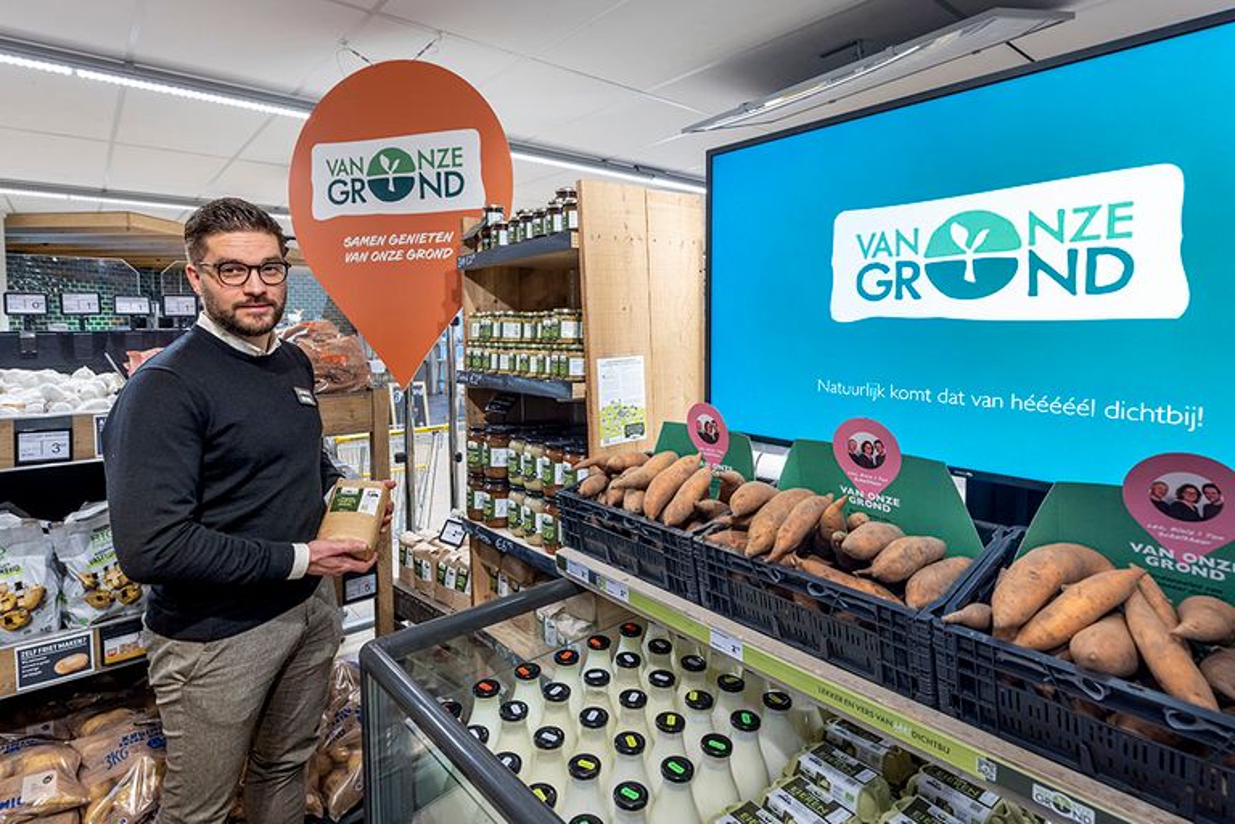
Q1. What's the real length of the black-framed glasses at pixel 245,271, longest dimension in m?
A1. 0.16

Q2. Give me the range from the camera to the white bag of produce at pixel 94,570. Answer in m.
A2. 1.68

